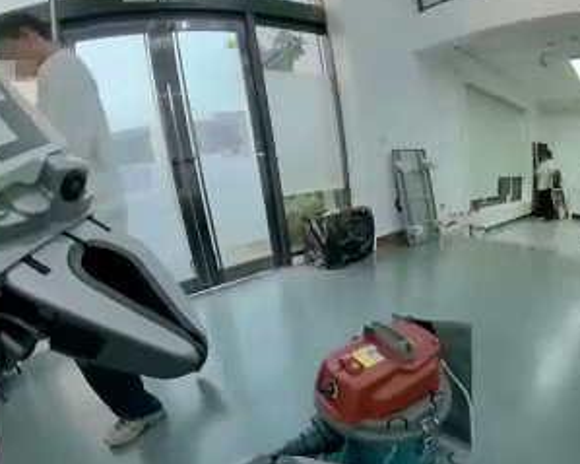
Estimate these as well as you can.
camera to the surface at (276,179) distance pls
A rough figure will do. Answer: 3.0 m.
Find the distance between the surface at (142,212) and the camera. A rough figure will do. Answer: 2.4 m.
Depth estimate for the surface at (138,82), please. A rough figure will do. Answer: 2.3 m.
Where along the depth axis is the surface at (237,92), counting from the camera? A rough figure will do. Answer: 2.8 m.
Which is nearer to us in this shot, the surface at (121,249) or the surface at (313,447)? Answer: The surface at (121,249).
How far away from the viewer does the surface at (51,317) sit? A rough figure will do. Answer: 0.1 m.
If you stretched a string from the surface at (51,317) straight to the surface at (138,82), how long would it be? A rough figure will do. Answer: 2.8 m.
